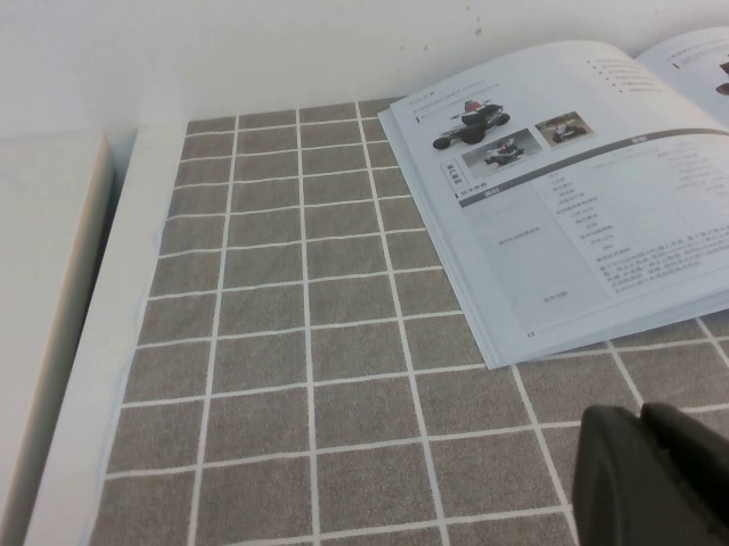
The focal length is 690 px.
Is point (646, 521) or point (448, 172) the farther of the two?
point (448, 172)

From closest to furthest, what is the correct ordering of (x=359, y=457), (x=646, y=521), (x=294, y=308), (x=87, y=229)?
(x=646, y=521) < (x=359, y=457) < (x=294, y=308) < (x=87, y=229)

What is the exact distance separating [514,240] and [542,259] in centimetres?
2.4

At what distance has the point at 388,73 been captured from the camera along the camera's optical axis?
0.565 meters

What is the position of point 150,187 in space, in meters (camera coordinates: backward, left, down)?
(-0.493, 0.149, -0.068)

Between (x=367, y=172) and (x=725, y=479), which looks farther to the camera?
(x=367, y=172)

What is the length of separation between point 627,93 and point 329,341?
0.910 feet

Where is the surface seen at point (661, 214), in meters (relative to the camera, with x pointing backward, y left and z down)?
(-0.370, -0.160, -0.036)

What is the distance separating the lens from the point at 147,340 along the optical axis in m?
0.369

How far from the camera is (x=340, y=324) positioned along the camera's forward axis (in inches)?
14.44

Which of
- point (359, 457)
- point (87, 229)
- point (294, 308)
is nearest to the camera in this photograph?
point (359, 457)

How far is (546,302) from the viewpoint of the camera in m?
0.355

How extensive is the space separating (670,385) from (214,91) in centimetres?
40.5

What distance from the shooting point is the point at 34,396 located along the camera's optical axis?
34.7 centimetres

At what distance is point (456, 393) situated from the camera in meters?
0.325

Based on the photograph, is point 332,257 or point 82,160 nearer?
point 332,257

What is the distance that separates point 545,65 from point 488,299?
0.786ft

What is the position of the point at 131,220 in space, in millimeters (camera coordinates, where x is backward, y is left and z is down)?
(-462, 153, -41)

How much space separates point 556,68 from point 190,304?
1.048 feet

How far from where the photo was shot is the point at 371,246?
0.419 metres

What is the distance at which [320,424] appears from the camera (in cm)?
31.6

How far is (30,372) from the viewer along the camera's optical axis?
1.179 ft

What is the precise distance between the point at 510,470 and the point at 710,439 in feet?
0.669
